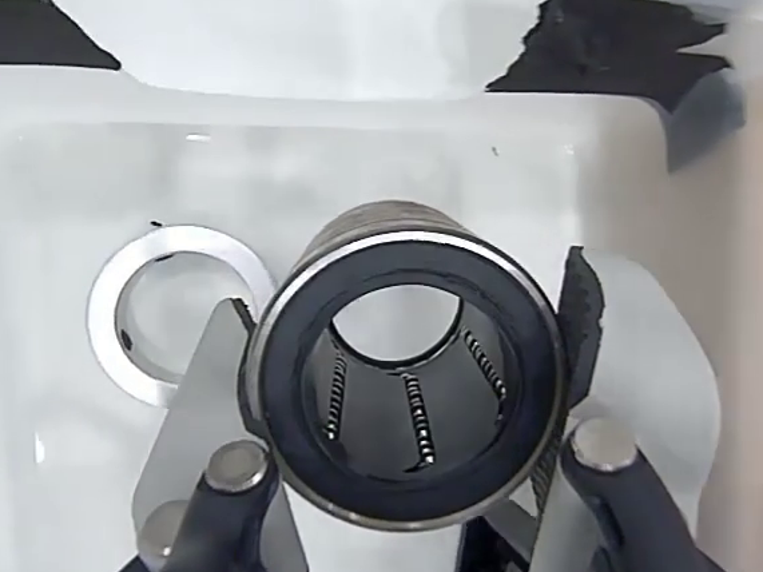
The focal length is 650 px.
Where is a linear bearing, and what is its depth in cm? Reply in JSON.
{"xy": [420, 500], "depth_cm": 10.8}
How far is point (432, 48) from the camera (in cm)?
19.7
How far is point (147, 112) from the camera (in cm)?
17.7
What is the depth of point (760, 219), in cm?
14.5
